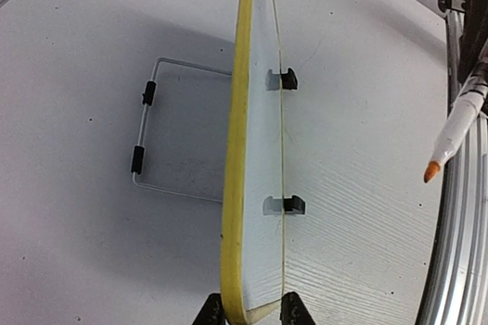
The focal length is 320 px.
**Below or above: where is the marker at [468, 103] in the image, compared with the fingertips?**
above

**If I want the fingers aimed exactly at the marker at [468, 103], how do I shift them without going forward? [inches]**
2.9 inches to the right, 2.4 inches up

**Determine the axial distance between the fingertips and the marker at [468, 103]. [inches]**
roughly 1.1 inches

